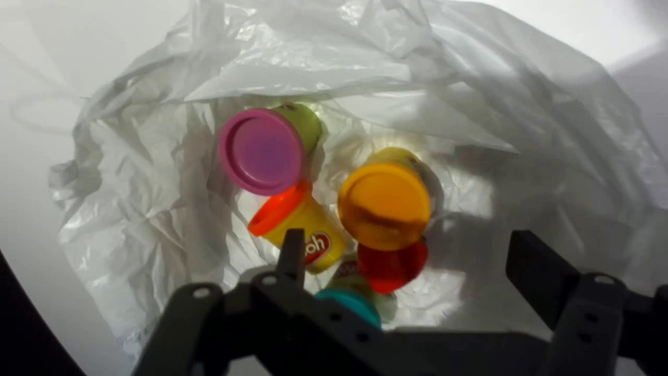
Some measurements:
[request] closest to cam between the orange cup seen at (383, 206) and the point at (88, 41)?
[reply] The orange cup seen at (383, 206).
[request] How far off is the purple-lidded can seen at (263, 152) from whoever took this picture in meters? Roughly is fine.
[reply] 0.21 m.
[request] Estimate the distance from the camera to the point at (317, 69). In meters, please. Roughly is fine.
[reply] 0.18 m.
